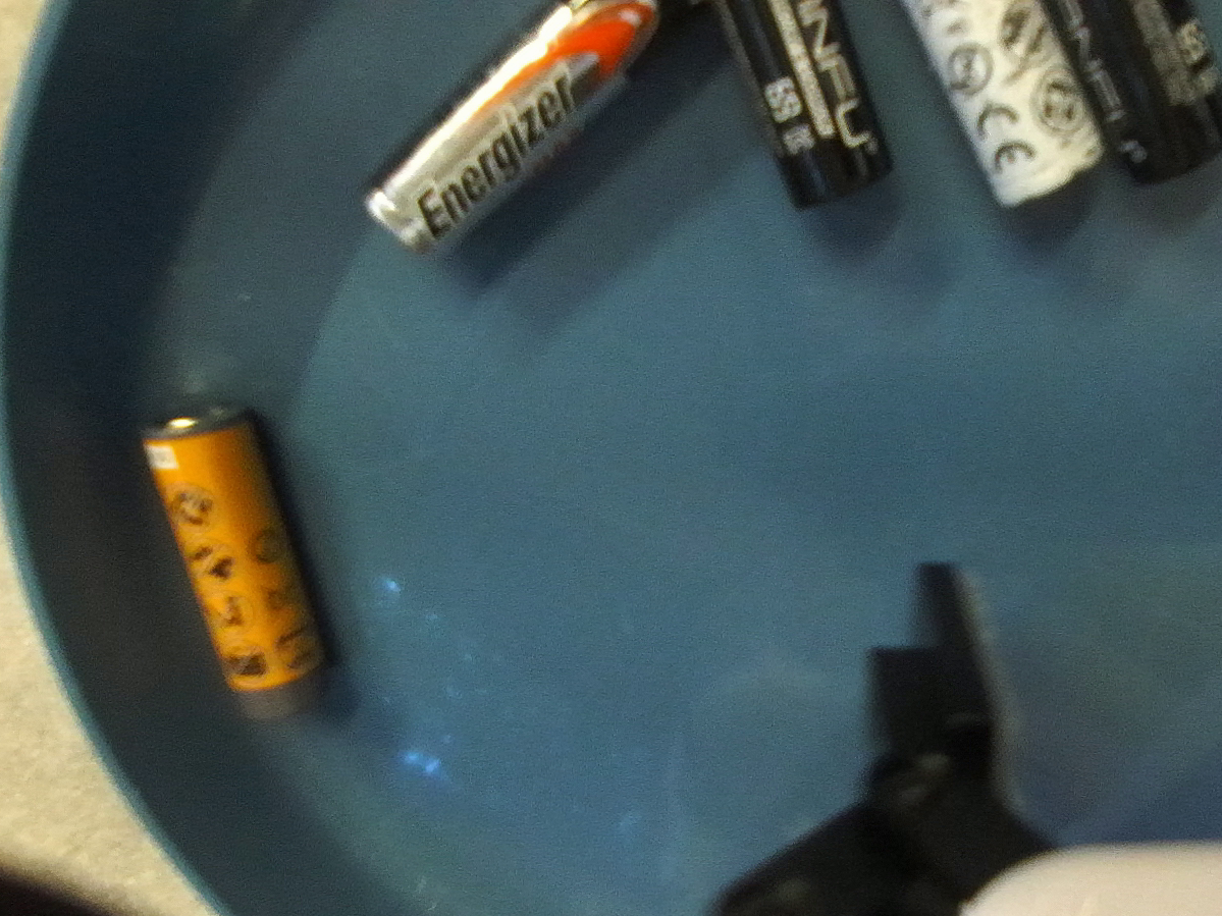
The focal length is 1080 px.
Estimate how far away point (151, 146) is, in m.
0.139
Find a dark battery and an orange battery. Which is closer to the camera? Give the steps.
Dark battery: pixel (772, 55), depth ≈ 12.8 cm
Orange battery: pixel (201, 448), depth ≈ 15.2 cm
Compare the depths: 12.8 < 15.2
Closer: dark battery
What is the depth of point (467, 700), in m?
0.184
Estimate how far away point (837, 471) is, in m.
0.164
